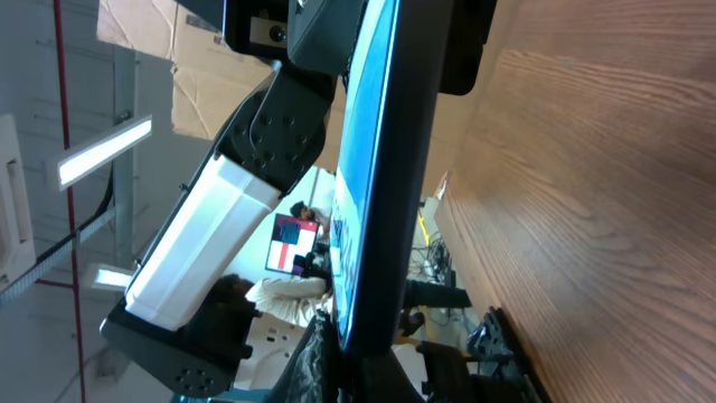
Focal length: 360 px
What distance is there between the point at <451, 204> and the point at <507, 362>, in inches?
Approximately 16.6 in

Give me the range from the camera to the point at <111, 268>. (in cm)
Approximately 296.7 cm

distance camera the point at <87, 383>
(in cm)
Approximately 360.3 cm

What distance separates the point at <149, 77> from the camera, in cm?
Approximately 319.7 cm

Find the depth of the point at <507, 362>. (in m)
Approximately 0.457 m

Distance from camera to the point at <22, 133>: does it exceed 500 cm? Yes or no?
No

